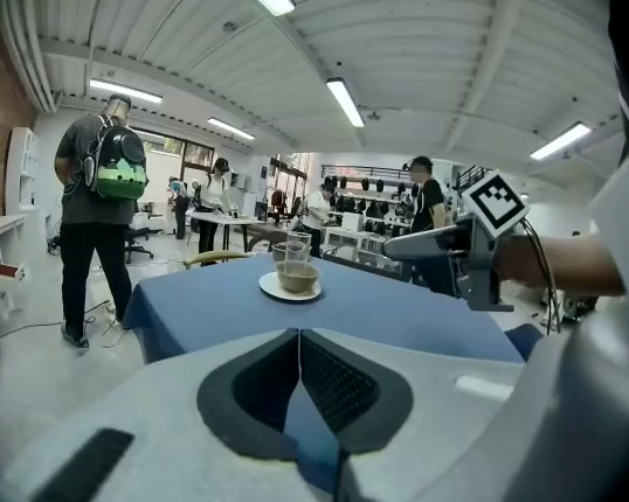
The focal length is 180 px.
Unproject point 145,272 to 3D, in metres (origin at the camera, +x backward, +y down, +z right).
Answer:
(-1.674, 0.298, -2.126)

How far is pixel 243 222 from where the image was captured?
1.955 meters

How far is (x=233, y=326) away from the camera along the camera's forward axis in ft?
0.847

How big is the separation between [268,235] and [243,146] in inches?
165.39

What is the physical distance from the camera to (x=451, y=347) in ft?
0.906

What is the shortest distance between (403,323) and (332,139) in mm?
4744

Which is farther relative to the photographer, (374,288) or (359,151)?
(359,151)

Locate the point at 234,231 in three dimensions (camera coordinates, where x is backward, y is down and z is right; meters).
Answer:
(-5.016, -0.583, -2.429)

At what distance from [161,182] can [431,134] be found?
616.9 cm

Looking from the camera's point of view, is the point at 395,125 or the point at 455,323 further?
the point at 395,125

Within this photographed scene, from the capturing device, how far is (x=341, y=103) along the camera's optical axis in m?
1.938

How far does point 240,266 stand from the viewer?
0.509 metres

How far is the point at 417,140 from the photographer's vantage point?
124.95 inches

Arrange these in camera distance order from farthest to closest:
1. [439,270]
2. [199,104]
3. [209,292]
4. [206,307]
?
[199,104]
[209,292]
[206,307]
[439,270]

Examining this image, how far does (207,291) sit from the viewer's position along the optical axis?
13.25 inches

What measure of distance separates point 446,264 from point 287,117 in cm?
405.0

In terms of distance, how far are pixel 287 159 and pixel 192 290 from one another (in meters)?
5.315

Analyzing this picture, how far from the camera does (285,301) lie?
36.9 cm

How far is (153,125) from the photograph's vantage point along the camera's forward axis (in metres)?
2.551

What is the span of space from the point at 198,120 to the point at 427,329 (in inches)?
205.16

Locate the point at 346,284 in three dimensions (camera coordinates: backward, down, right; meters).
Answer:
(-0.527, 0.100, 0.097)

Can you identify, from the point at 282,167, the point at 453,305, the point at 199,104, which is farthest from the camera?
the point at 282,167

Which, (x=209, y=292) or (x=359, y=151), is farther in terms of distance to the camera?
(x=359, y=151)
